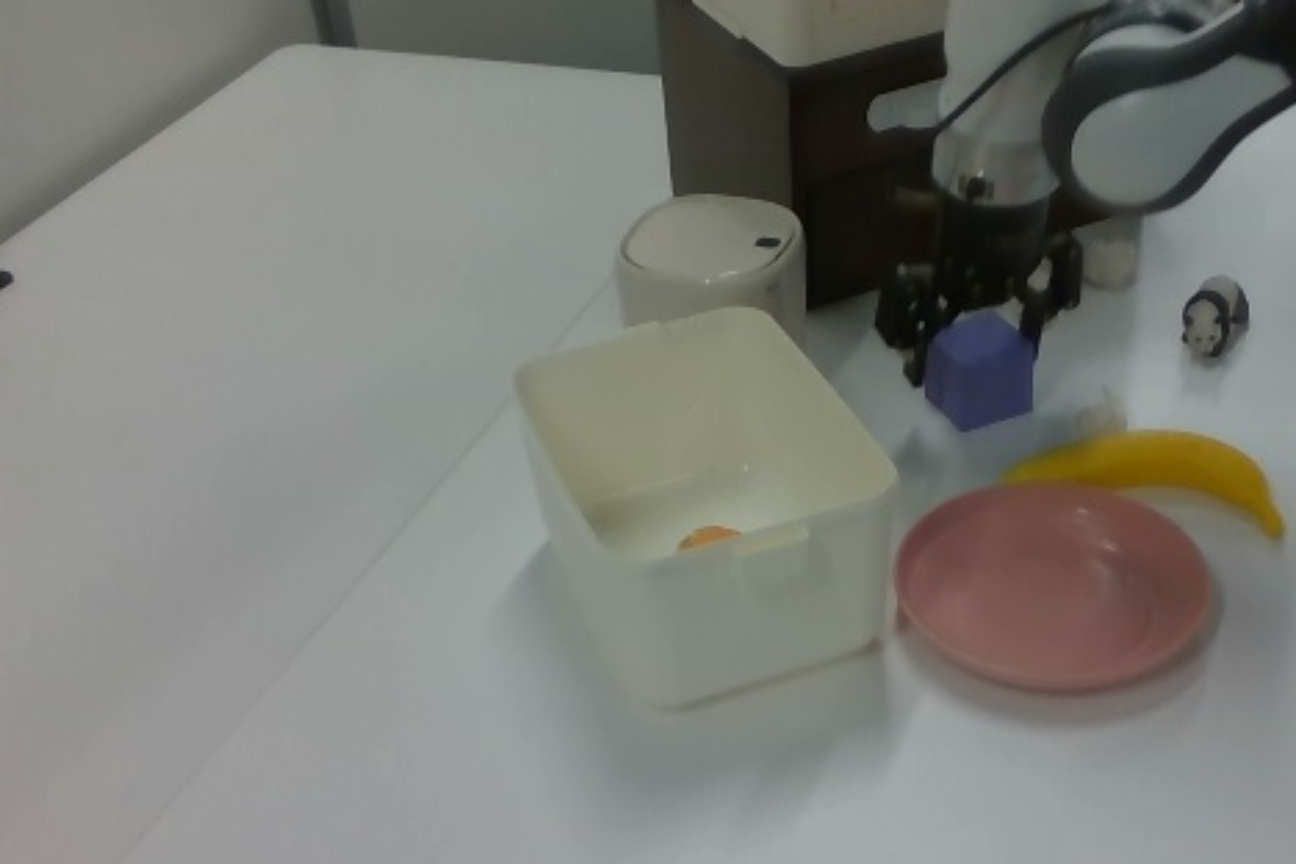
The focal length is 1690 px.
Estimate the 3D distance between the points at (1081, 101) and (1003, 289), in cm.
24.9
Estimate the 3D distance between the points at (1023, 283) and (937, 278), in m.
0.064
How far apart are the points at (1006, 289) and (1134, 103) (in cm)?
26.5
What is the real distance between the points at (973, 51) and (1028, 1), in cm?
4.8
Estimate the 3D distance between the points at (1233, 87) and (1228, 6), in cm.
12.2
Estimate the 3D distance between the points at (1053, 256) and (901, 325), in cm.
12.1
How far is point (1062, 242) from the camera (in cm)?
118.3
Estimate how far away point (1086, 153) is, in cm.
95.5
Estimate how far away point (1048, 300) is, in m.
1.217
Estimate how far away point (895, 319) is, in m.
1.169
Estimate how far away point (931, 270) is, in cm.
116.0
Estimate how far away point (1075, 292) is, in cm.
120.8
